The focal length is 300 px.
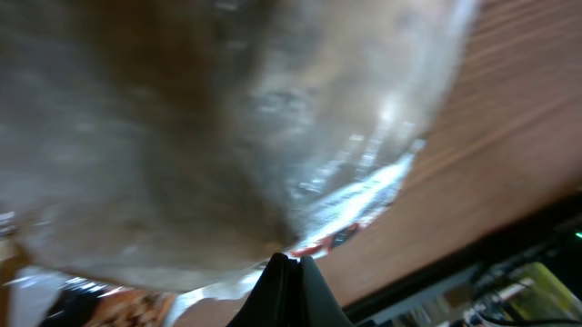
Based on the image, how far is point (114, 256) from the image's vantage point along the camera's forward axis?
4.38 inches

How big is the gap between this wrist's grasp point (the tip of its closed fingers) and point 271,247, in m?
0.03

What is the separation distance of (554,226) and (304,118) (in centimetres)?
34.0

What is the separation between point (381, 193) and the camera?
15.0 centimetres

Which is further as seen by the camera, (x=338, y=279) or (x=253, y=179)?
(x=338, y=279)

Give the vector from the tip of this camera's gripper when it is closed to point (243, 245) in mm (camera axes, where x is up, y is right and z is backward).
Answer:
(0, -19, -27)

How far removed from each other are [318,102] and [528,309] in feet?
1.15

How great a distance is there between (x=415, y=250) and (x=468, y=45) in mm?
183

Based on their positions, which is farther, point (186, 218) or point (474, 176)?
point (474, 176)

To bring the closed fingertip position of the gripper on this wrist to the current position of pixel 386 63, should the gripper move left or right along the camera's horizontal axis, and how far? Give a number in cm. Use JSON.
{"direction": "right", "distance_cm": 3.3}

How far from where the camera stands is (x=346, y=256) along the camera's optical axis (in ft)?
0.65

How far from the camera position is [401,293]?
0.30m

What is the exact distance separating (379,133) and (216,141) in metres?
0.07

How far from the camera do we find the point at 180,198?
0.341 feet

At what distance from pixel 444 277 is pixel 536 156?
163mm

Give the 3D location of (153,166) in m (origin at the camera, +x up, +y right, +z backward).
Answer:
(-0.001, -0.044, -0.093)

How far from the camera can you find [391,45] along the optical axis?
3.76 inches

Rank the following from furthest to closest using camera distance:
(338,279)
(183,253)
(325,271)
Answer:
(338,279), (325,271), (183,253)

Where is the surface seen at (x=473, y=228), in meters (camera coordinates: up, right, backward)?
(-0.057, 0.160, -0.259)

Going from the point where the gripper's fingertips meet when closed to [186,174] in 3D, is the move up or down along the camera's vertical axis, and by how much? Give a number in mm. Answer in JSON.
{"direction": "up", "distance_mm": 30}

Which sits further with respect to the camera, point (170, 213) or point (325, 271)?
point (325, 271)

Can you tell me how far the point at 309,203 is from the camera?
12.3 cm

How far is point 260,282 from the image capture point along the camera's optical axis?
73mm

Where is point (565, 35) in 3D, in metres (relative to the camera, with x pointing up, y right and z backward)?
(0.052, 0.111, -0.119)

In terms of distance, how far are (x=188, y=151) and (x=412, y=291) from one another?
290 mm

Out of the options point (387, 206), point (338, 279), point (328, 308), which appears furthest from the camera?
point (338, 279)

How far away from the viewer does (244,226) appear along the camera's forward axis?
118 millimetres
